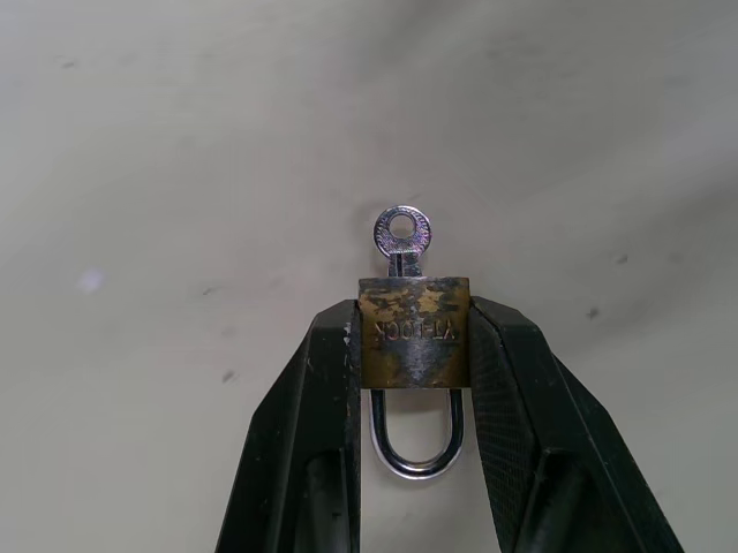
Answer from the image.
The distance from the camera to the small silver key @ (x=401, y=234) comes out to 10.8cm.
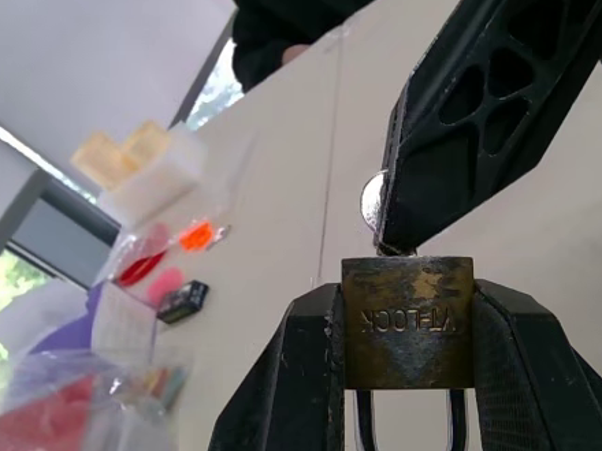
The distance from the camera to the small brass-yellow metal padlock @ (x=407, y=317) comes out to 9.3cm.
